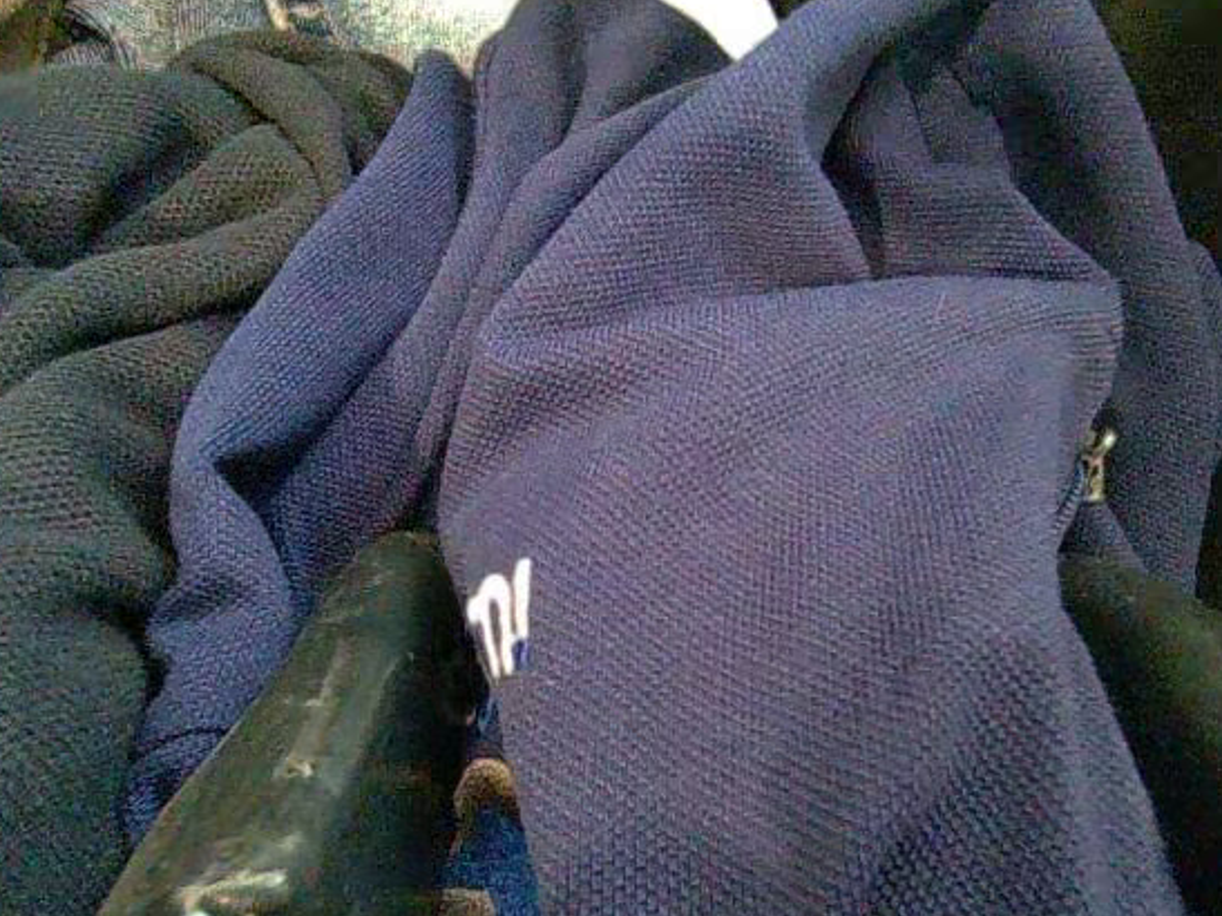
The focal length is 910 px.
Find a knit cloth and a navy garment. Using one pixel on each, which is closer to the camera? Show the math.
Knit cloth: pixel (117, 208), depth ≈ 10.5 cm
Navy garment: pixel (738, 358), depth ≈ 7.7 cm
Comparison: 7.7 < 10.5
Closer to the camera: navy garment
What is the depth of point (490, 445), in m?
0.082
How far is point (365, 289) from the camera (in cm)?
9.7
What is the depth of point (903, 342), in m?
0.080
